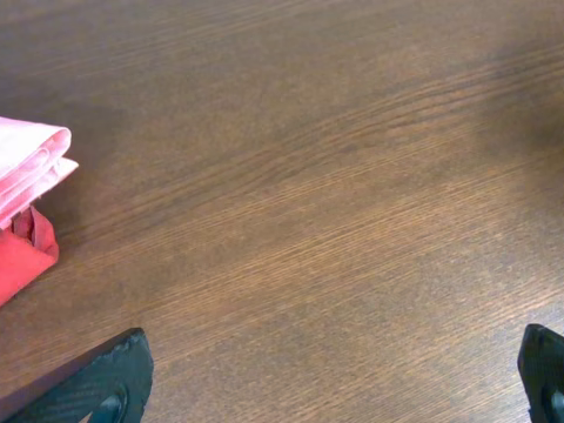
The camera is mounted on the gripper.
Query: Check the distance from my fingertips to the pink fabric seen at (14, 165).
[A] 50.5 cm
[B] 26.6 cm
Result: [B]
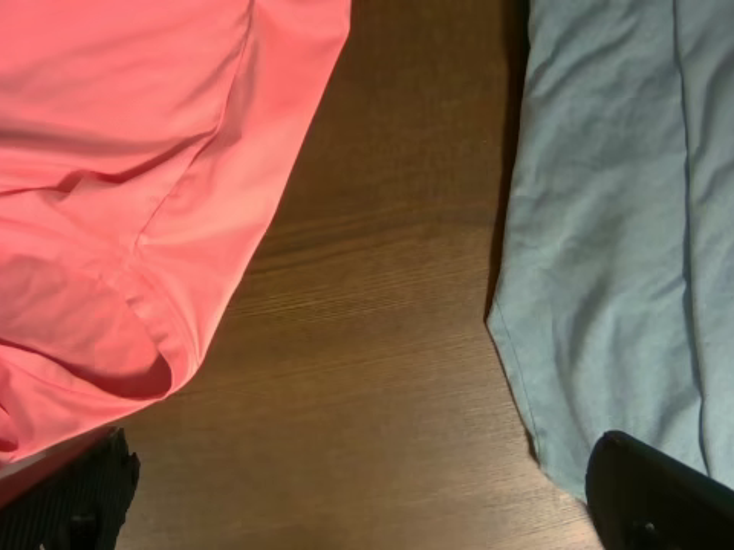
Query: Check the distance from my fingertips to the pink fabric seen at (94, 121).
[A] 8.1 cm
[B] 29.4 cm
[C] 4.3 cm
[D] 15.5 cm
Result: [B]
